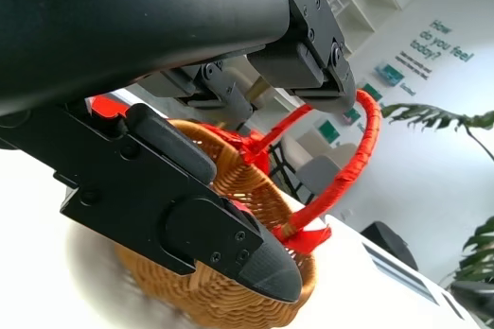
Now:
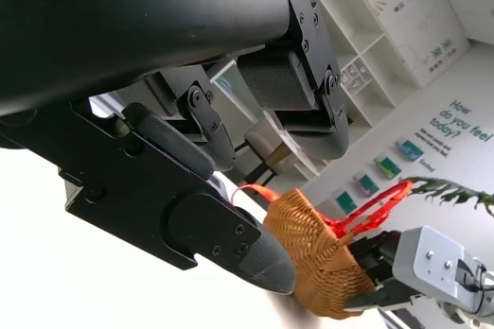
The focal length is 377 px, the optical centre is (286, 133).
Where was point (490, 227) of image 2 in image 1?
[470, 148]
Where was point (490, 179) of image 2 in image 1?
[470, 100]
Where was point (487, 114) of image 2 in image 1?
[468, 33]
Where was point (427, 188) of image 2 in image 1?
[409, 114]
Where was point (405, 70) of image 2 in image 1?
out of view
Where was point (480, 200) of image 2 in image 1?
[461, 123]
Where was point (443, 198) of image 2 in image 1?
[425, 123]
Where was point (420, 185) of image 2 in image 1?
[402, 112]
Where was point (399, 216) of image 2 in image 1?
[383, 144]
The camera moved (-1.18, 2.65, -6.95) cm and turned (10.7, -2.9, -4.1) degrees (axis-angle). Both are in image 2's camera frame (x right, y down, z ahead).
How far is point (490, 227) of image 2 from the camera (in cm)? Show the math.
In image 1: (470, 148)
Lens distortion: small
Corrected for the turn = (470, 148) rotated by (-10.7, 2.9, 4.1) degrees = (496, 236)
Parallax in y = 236 - 227 = 9 px, too small to triangulate
Depth ≈ 271.5 cm
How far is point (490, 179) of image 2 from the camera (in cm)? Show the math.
In image 1: (470, 100)
Lens distortion: small
Corrected for the turn = (470, 100) rotated by (-10.7, 2.9, 4.1) degrees = (495, 185)
Parallax in y = 185 - 179 = 6 px, too small to triangulate
Depth ≈ 294.9 cm
